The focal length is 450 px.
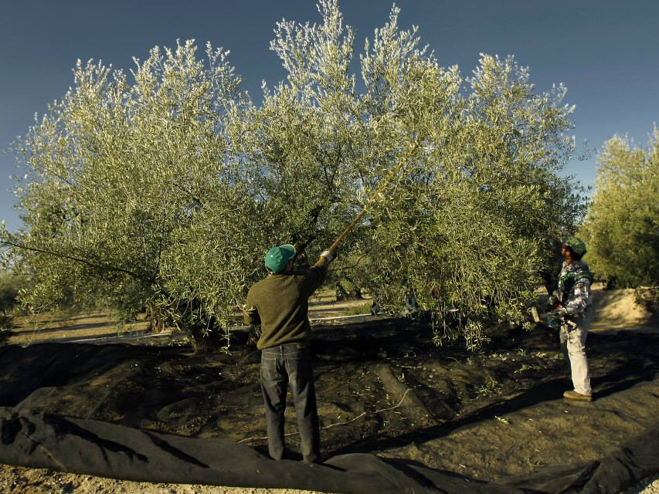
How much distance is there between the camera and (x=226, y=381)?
7431 mm

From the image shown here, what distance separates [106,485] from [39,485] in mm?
575

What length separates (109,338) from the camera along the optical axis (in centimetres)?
1698

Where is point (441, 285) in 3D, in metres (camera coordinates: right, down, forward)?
(1.62, 0.57, 6.53)

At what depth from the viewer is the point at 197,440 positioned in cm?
440

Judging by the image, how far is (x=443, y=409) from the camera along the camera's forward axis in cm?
600

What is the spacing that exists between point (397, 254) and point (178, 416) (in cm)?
362

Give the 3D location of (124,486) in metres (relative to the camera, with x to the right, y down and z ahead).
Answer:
(-1.77, 2.07, 3.80)

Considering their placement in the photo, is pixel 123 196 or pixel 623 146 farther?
pixel 623 146

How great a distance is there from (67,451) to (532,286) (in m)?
6.01

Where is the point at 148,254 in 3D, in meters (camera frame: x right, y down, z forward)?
(-2.96, 0.12, 7.21)

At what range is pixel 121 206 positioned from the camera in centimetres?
694

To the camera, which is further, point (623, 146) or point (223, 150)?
point (623, 146)

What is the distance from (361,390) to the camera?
21.7 ft

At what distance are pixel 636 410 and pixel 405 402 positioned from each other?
291 cm

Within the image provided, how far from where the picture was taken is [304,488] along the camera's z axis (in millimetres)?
3702

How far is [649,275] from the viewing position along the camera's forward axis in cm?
1624

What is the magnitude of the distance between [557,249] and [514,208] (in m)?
6.03

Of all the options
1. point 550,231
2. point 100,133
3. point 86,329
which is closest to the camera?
point 100,133

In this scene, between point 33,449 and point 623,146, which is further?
point 623,146

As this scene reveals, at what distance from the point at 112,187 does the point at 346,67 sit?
4.43 m

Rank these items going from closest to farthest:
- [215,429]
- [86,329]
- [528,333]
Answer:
[215,429], [528,333], [86,329]

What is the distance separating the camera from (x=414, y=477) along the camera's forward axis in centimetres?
370
